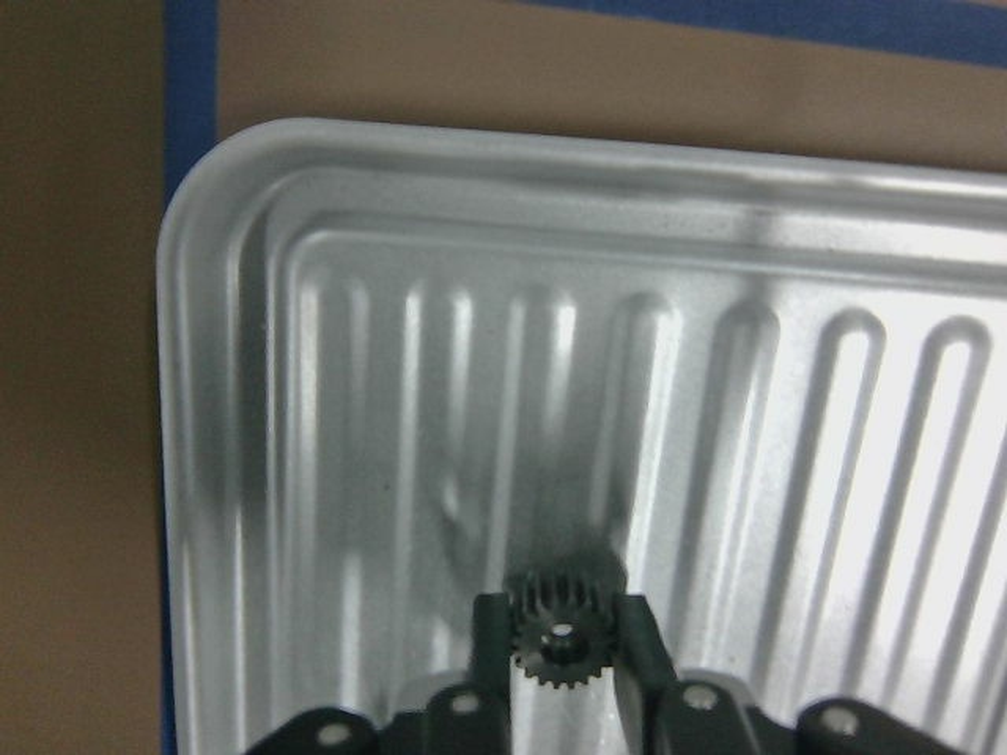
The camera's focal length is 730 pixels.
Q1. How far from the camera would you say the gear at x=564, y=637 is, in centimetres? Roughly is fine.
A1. ~14 centimetres

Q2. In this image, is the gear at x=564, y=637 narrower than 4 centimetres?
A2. Yes

